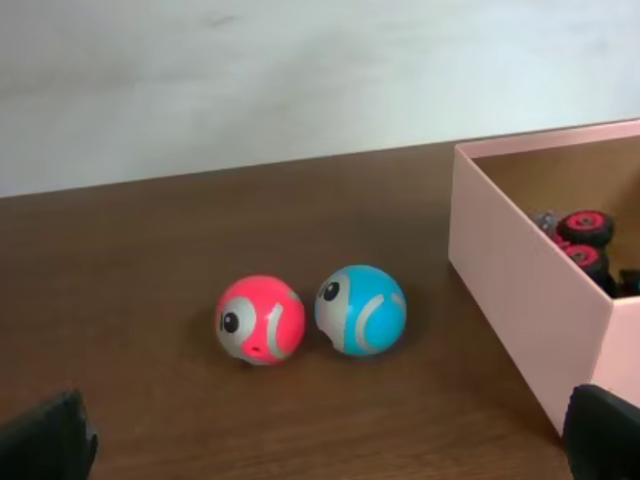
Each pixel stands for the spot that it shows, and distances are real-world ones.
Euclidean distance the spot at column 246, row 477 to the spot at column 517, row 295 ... 188mm.
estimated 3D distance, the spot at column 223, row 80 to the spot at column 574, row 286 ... 455mm.
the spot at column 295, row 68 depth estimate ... 569mm.
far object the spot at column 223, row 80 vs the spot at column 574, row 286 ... The spot at column 223, row 80.
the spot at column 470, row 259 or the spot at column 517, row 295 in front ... The spot at column 517, row 295.
